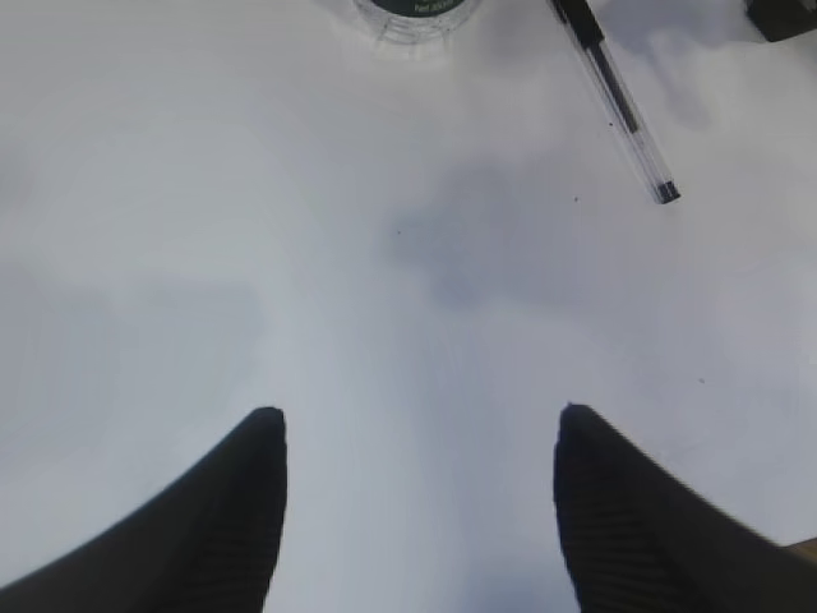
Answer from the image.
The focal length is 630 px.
Operator: Tell me how far the end effector's fingertips are from the pen at (582, 24). Report lengths in centimeters. A rough figure will do. Just the number.
Robot: 25
Operator: Find the gripper-frame vertical offset from the pointing axis to the bottle at (406, 22). Report lengths in centimeters. A rough figure will do. Just the number. Count down as positive.
Robot: -8
Operator: How much more forward travel do the fingers need to be level with the bottle at (406, 22), in centimeters? A rough figure will do. Just the number.
Robot: 19
